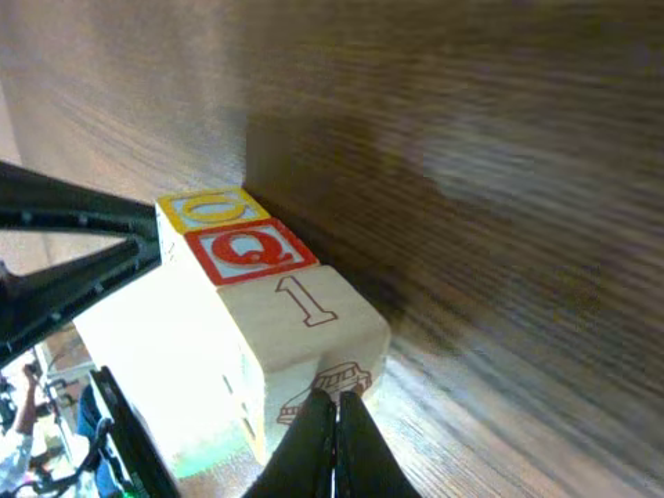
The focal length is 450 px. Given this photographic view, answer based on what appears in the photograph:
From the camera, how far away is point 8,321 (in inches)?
5.66

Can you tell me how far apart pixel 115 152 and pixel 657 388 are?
29.4cm

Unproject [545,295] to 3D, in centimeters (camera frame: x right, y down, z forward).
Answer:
(3.9, 0.8, 8.2)

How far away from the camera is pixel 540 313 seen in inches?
3.30

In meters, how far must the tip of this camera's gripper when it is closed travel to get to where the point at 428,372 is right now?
0.029

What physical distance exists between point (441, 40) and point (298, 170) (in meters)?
0.059

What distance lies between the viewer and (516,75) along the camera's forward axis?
0.076 meters

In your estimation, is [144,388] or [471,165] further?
[144,388]

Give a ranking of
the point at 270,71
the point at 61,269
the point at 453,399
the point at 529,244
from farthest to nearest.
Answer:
the point at 61,269, the point at 270,71, the point at 453,399, the point at 529,244

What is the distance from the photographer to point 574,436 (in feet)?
0.276

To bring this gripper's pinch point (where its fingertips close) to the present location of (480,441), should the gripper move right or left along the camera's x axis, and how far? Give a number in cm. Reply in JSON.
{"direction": "right", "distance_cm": 3.5}

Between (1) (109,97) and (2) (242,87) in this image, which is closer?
(2) (242,87)

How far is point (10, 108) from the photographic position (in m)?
0.659

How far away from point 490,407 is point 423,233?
0.135 feet

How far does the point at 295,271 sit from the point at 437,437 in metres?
0.056

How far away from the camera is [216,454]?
0.896 feet

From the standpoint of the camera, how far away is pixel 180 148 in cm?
19.8

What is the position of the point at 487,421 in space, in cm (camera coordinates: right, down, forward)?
(3.5, 3.8, 10.0)

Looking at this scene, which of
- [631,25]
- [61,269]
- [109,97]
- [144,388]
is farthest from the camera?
[144,388]

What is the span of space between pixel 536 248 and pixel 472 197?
0.016m

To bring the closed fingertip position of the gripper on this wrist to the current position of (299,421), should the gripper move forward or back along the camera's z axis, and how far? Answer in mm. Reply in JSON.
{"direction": "back", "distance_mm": 18}

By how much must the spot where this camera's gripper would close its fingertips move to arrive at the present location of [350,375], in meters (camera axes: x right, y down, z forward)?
(0.005, -0.006, 0.005)

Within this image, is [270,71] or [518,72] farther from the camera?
[270,71]

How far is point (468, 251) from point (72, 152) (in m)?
0.397

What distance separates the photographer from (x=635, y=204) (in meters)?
0.067

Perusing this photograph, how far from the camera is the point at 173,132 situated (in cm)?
20.1

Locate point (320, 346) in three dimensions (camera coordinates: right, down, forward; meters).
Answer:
(-0.002, 0.020, 0.092)
